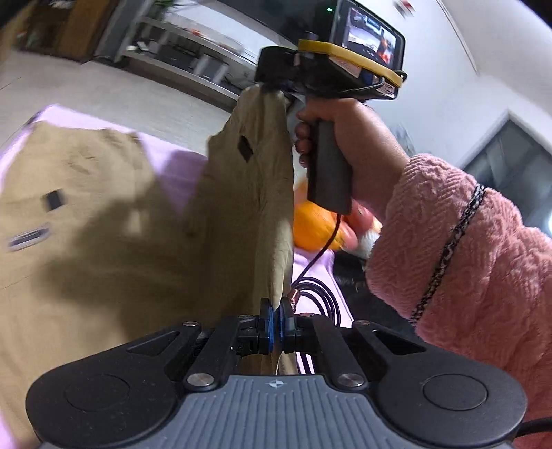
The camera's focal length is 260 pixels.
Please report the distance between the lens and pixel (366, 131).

16.2 cm from the camera.

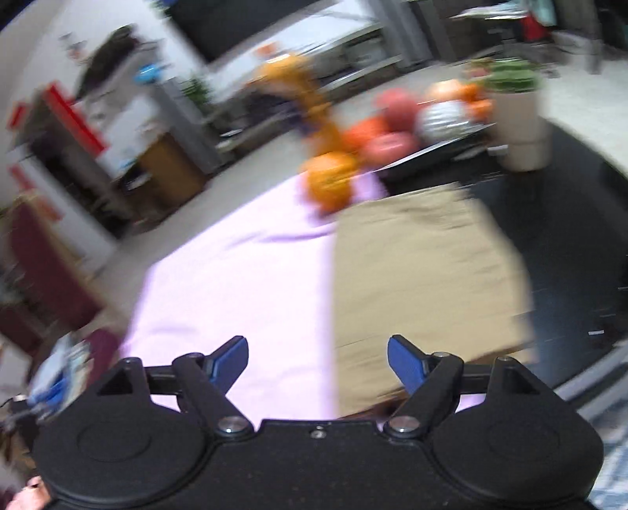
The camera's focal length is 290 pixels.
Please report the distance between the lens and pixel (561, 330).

19.8 cm from the camera.

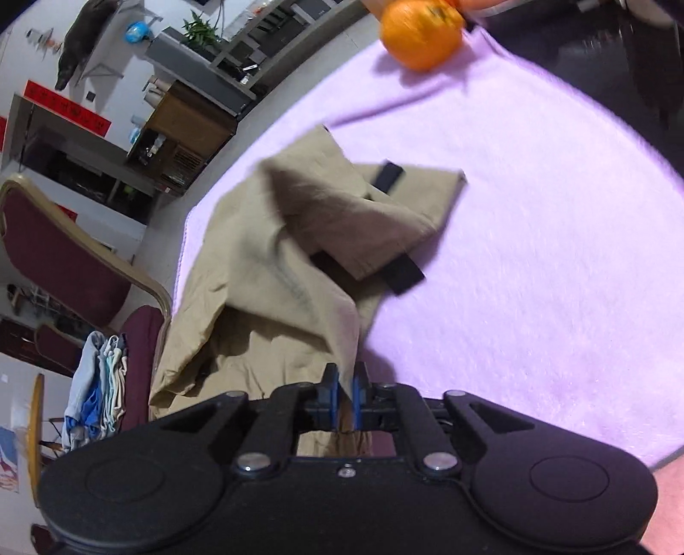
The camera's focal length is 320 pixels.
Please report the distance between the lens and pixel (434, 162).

25.0 cm from the camera.

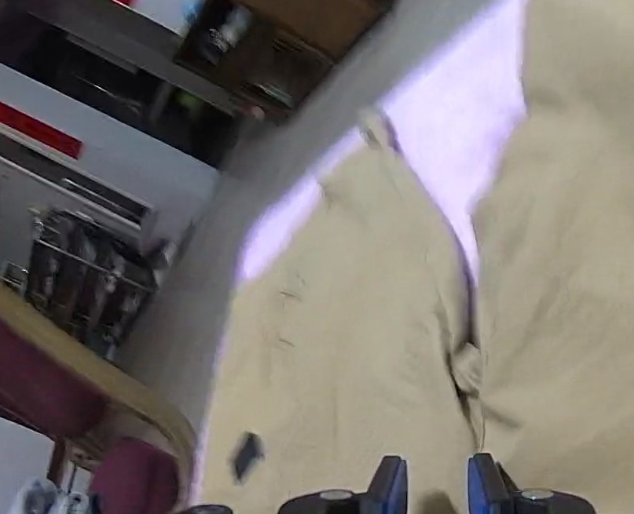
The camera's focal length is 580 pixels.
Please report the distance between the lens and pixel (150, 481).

49.5 cm from the camera.

